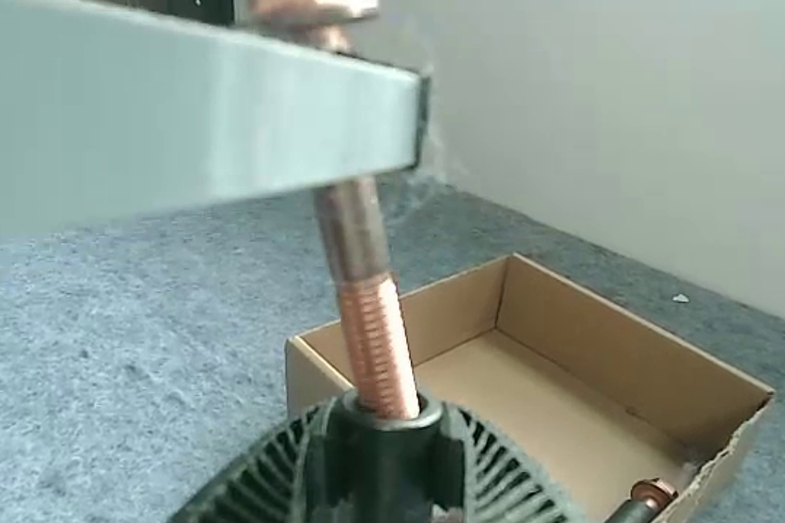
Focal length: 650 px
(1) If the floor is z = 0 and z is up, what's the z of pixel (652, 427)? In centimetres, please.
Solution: 0 cm.
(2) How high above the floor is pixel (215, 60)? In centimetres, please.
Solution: 21 cm.
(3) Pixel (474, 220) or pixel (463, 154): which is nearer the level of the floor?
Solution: Pixel (474, 220).
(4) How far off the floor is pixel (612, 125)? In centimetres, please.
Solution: 9 cm.
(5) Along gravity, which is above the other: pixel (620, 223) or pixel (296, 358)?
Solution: Pixel (296, 358).
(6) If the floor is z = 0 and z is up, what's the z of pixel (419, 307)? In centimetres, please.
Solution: 4 cm.
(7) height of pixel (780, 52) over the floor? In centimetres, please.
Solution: 16 cm.
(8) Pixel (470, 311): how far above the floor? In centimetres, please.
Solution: 2 cm.
